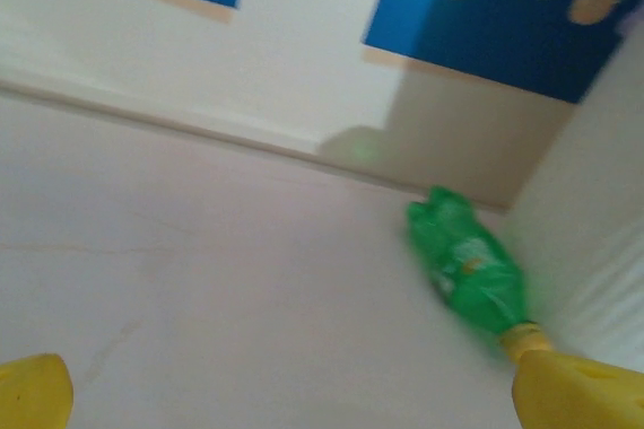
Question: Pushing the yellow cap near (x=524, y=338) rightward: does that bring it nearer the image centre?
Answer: No

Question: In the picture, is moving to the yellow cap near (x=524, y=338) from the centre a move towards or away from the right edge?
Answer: Towards

